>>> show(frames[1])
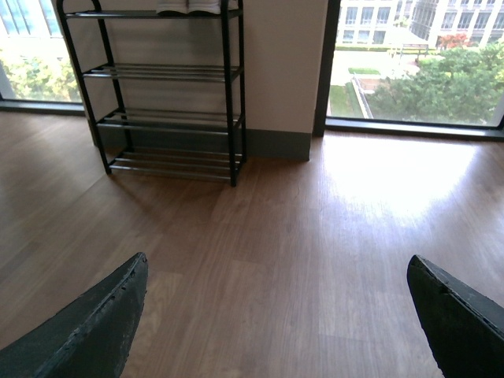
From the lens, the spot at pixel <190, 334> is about 62.9 cm away.
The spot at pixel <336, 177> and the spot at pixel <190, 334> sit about 75.3 cm from each other.
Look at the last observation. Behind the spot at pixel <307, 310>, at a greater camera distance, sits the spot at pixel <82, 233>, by 20.9 cm.
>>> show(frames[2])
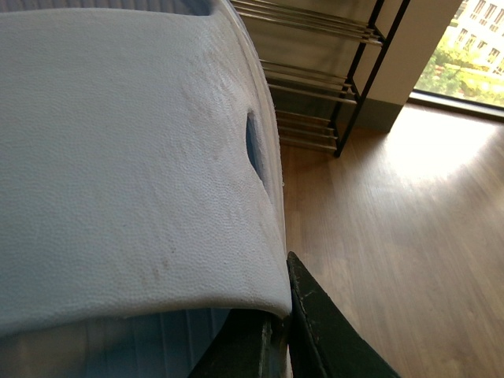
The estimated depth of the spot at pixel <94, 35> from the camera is 7.8 cm.
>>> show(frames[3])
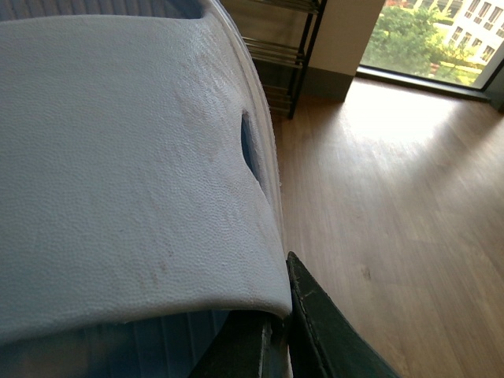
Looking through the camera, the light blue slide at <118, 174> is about 6.2 cm away.
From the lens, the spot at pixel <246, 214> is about 7.2 cm away.
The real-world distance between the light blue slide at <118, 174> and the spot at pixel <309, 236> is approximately 72.3 cm.
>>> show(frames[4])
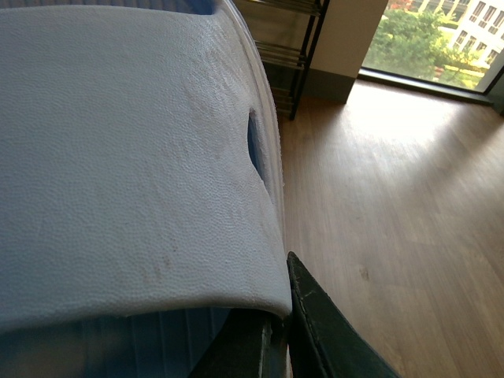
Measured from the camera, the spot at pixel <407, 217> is 90.0 cm away.
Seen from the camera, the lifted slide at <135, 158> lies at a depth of 6.3 cm.
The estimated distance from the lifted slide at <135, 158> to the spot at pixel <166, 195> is 1.0 cm.
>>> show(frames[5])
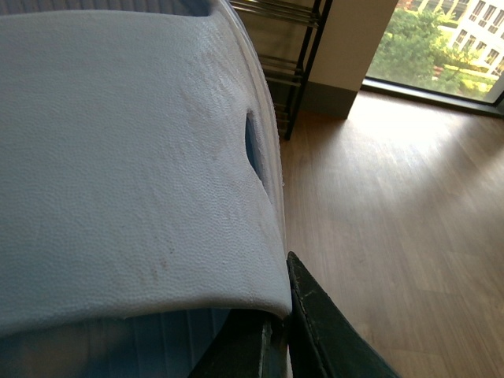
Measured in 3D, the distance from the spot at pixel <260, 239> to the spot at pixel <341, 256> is 71.1 cm.
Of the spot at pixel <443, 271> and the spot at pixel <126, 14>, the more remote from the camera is the spot at pixel <443, 271>.
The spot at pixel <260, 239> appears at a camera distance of 7.2 cm.
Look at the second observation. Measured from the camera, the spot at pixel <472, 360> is 59.8 cm away.
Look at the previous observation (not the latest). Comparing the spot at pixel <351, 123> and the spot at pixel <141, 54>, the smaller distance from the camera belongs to the spot at pixel <141, 54>.
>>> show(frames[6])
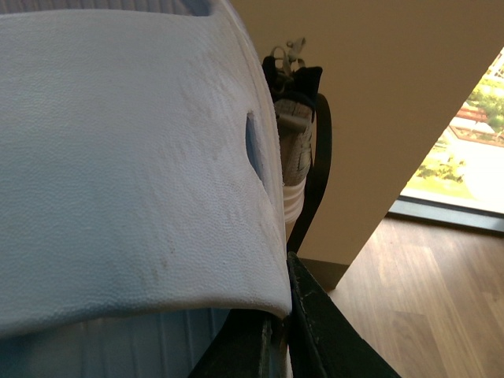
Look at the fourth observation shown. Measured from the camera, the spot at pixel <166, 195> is 6.2 cm away.
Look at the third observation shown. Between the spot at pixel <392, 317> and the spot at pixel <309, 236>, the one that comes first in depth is the spot at pixel <392, 317>.
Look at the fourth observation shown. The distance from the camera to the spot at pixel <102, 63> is 7.4 cm.
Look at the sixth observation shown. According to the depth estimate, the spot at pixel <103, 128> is 6.4 cm from the camera.
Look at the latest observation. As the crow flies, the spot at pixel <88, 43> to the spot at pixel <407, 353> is 82.5 cm.
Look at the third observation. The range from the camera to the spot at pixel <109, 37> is 8.1 cm.
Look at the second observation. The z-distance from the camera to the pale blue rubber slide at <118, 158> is 6.1 cm.
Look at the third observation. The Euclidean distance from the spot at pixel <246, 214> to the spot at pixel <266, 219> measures 0.8 cm.
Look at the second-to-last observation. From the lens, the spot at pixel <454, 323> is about 66.9 cm away.
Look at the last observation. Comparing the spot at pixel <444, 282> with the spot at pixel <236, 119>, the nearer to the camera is the spot at pixel <236, 119>.
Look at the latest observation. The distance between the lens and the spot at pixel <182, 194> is 6.4 cm.
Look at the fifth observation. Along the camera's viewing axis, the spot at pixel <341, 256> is 73.8 cm out.
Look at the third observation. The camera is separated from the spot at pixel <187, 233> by 6.1 cm.
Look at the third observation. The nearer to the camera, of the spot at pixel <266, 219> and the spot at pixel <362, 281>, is the spot at pixel <266, 219>.
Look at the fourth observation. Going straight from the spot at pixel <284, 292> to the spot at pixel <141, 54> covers 6.7 cm.
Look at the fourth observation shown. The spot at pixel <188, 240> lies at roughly 6.1 cm from the camera.
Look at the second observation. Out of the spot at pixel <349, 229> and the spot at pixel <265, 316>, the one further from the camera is the spot at pixel <349, 229>.
